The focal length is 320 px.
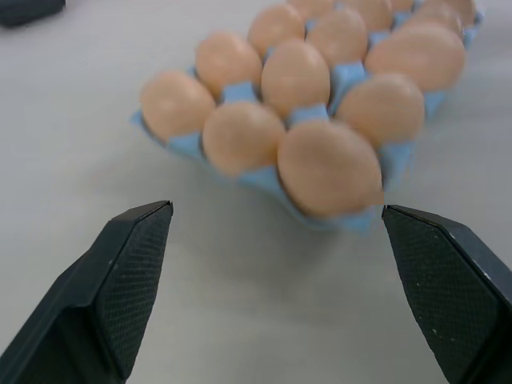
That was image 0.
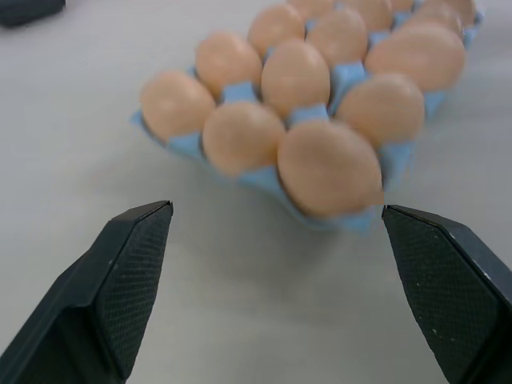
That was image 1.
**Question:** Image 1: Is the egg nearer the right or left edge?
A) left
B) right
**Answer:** A) left

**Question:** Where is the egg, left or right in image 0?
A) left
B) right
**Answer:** A) left

